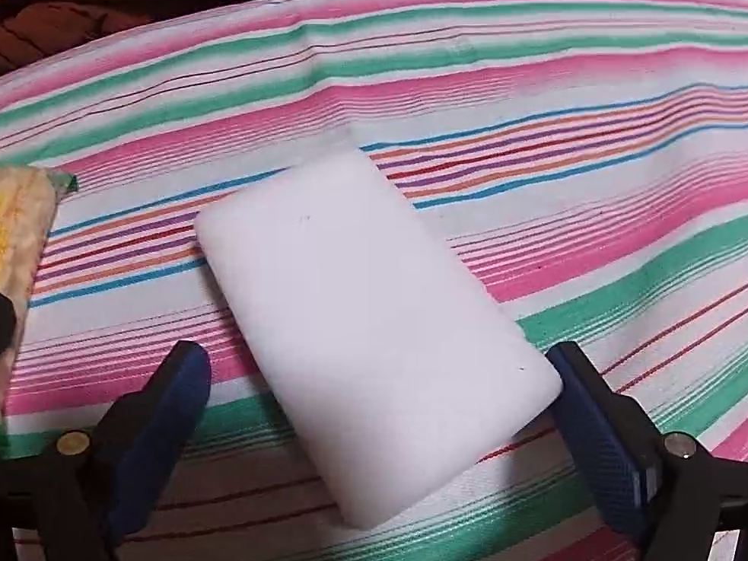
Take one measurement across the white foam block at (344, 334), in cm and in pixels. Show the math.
True size ≈ 5.6 cm
Endpoints: (266, 381), (464, 264)
Size in pixels = √((464 − 266)² + (381 − 264)²) = 230 px
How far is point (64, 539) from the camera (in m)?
0.04
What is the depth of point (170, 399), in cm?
8.6
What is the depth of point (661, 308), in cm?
12.1
